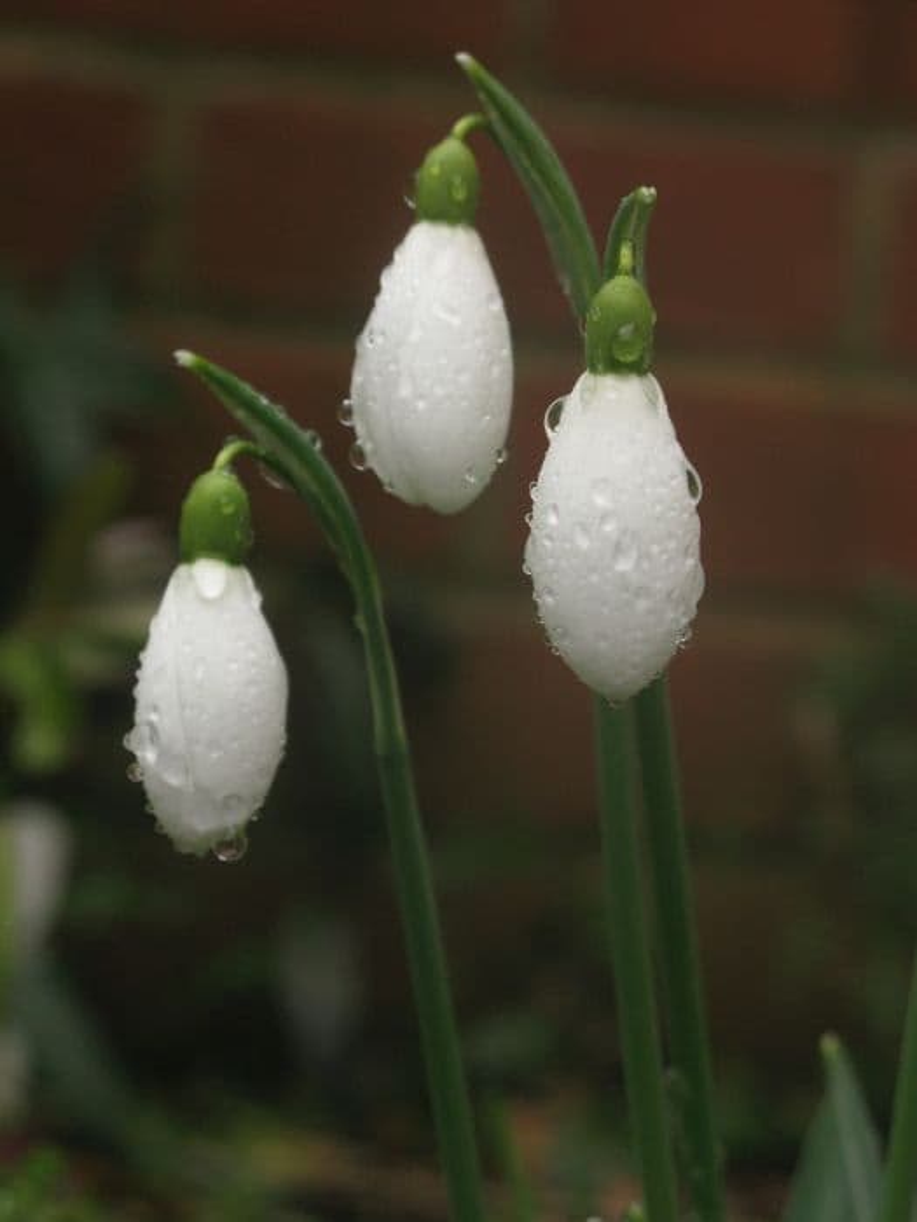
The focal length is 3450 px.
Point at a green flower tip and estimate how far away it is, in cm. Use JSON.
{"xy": [620, 323], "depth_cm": 22.2}
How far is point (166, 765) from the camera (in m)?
0.233
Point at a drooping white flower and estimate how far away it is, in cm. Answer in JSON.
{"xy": [437, 350], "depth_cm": 23.4}
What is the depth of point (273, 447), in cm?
24.2
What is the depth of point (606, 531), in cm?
21.9
